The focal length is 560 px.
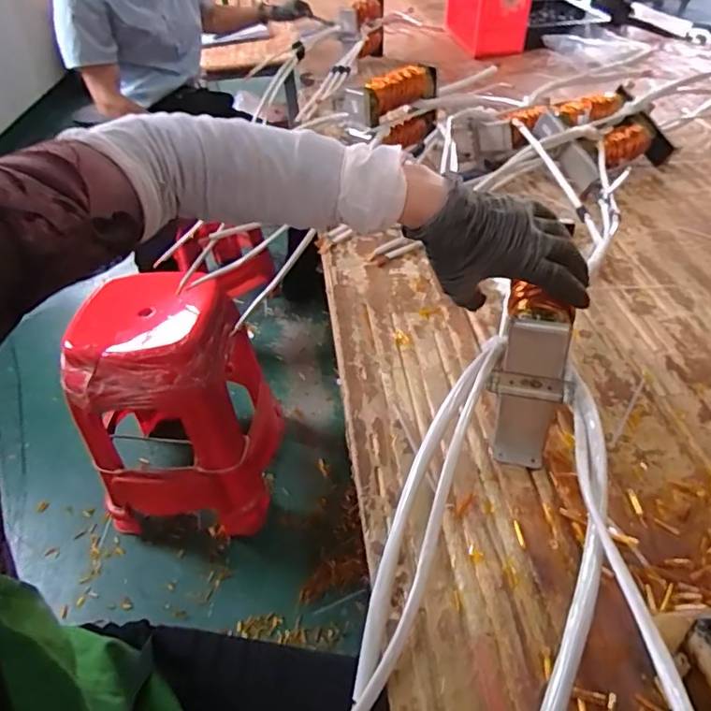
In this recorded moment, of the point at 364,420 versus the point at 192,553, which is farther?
the point at 192,553

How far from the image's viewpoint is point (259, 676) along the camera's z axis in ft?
1.62

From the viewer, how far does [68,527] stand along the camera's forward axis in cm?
133.3

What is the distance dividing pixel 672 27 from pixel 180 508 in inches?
74.57

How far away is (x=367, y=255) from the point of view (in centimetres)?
82.5

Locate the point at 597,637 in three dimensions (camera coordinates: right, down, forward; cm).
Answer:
(17.8, 20.8, 41.1)

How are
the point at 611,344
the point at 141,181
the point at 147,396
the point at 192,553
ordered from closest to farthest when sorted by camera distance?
the point at 141,181
the point at 611,344
the point at 147,396
the point at 192,553

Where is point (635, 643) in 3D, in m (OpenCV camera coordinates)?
(0.202, 0.208, 0.403)

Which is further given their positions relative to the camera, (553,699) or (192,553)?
(192,553)

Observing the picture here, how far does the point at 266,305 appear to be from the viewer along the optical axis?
6.334 ft

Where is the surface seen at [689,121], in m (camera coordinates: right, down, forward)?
(0.627, -0.441, 1.050)

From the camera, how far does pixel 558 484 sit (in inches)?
20.23

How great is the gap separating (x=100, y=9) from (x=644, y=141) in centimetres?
124.6

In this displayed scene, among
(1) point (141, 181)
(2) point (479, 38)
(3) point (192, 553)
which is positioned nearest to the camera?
(1) point (141, 181)

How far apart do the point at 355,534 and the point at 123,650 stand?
2.746 feet

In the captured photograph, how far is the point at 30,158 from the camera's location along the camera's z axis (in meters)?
0.33

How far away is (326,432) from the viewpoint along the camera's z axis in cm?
153.0

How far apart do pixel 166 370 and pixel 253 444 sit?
0.32 meters

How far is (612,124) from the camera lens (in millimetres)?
934

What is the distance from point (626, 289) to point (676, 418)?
22.2 centimetres

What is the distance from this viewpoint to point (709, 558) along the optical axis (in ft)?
1.45

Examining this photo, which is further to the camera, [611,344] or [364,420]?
[611,344]

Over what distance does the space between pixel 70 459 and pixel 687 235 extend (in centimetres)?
147.8
